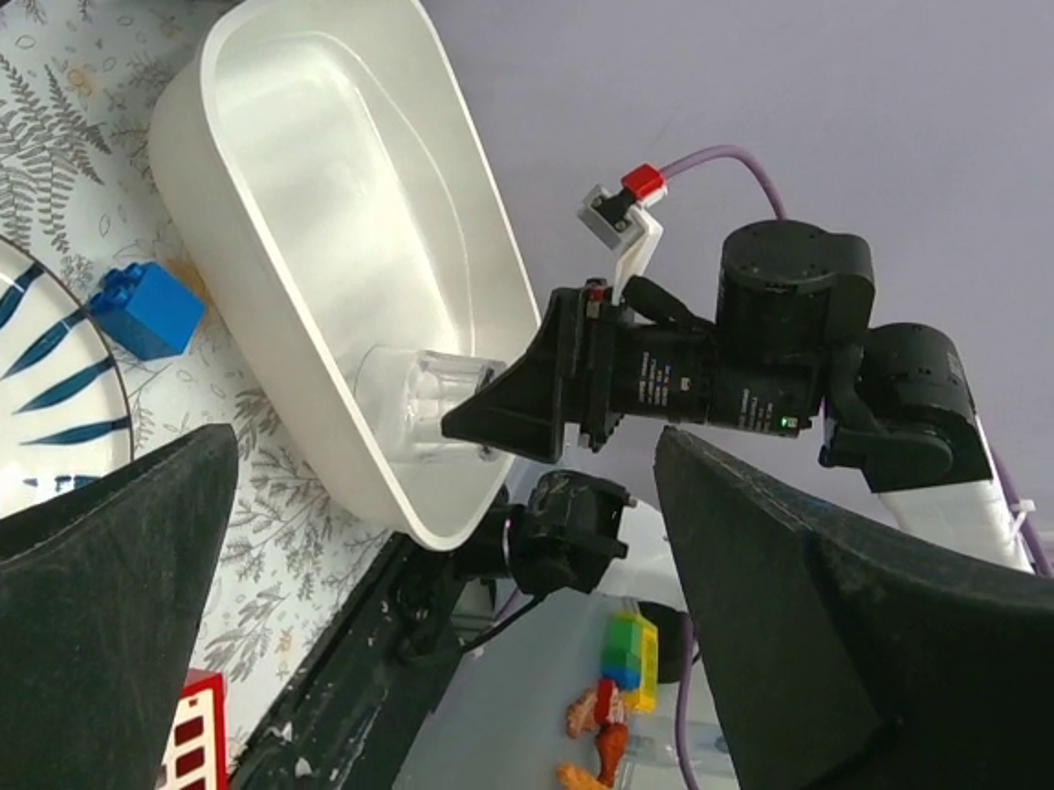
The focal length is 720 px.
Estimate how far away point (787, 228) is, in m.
0.362
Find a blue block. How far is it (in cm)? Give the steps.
Pixel: (143, 308)
Endpoints: (104, 276), (187, 343)
Span in the image = √((187 - 104)² + (343 - 276)²) = 107 px
True span ≈ 5.2 cm
Depth = focal length · true span / span in the image = 720 · 5.2 / 107 = 35.0 cm
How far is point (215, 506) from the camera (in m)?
0.138
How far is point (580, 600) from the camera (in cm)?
86.0
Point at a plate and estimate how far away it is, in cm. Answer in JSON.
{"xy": [4, 404], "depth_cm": 31.0}
